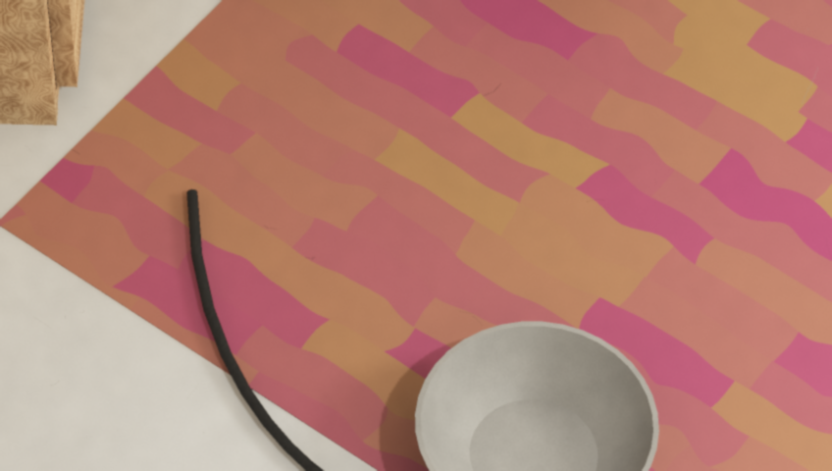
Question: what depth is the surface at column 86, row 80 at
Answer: It's about 1.88 meters away.

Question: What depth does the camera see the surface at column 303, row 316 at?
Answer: Maybe 1.79 meters.

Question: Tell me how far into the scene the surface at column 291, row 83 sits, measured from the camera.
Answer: The depth is 1.89 meters.

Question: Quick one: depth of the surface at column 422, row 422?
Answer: Roughly 1.71 meters from the viewpoint.

